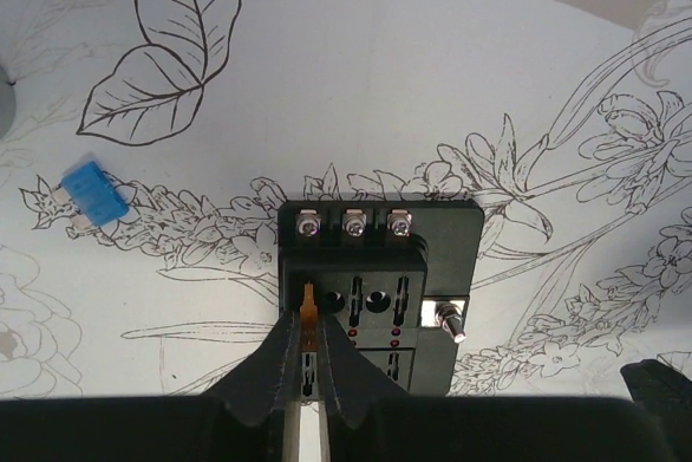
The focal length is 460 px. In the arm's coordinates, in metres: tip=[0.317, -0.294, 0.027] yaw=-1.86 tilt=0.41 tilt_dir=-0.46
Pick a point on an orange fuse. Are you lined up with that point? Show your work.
Orange fuse: pixel (311, 304)
Going straight down, the gripper lands at: (295, 321)
Gap right in the picture ≈ 0.006 m
Gap up in the picture ≈ 0.008 m
Picture right, in the arm's axes = (cos(yaw), sin(yaw)) = (cos(-1.86), sin(-1.86)) = (-0.285, -0.958)
Picture up, in the arm's axes = (-sin(yaw), cos(yaw)) = (0.958, -0.285)
Move = gap right · picture right + gap up · picture up = 0.006 · (-0.285, -0.958) + 0.008 · (0.958, -0.285) = (0.006, -0.008) m
New position = tip + move = (0.317, -0.294) + (0.006, -0.008) = (0.323, -0.302) m
Length of the move = √(0.006² + (-0.008)²) = 0.010 m
Lined up (within 0.02 m)? 0.010 < 0.02, so yes
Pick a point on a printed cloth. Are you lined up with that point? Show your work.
Printed cloth: pixel (503, 52)
Going straight down, the gripper lands at: (295, 321)
Gap right in the picture ≈ 0.065 m
Gap up in the picture ≈ 0.078 m
Picture right, in the arm's axes = (cos(yaw), sin(yaw)) = (cos(-1.86), sin(-1.86)) = (-0.285, -0.958)
Picture up, in the arm's axes = (-sin(yaw), cos(yaw)) = (0.958, -0.285)
Move = gap right · picture right + gap up · picture up = 0.065 · (-0.285, -0.958) + 0.078 · (0.958, -0.285) = (0.056, -0.084) m
New position = tip + move = (0.317, -0.294) + (0.056, -0.084) = (0.373, -0.378) m
Length of the move = √(0.056² + (-0.084)²) = 0.101 m
Lined up (within 0.02 m)? 0.101 ≥ 0.02, so no
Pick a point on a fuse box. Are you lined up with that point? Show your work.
Fuse box: pixel (379, 293)
Going straight down, the gripper lands at: (295, 321)
Gap right in the picture ≈ 0.029 m
Gap up in the picture ≈ 0.004 m
Picture right, in the arm's axes = (cos(yaw), sin(yaw)) = (cos(-1.86), sin(-1.86)) = (-0.285, -0.958)
Picture up, in the arm's axes = (-sin(yaw), cos(yaw)) = (0.958, -0.285)
Move = gap right · picture right + gap up · picture up = 0.029 · (-0.285, -0.958) + 0.004 · (0.958, -0.285) = (-0.004, -0.029) m
New position = tip + move = (0.317, -0.294) + (-0.004, -0.029) = (0.313, -0.323) m
Length of the move = √((-0.004)² + (-0.029)²) = 0.029 m
Lined up (within 0.02 m)? 0.029 ≥ 0.02, so no
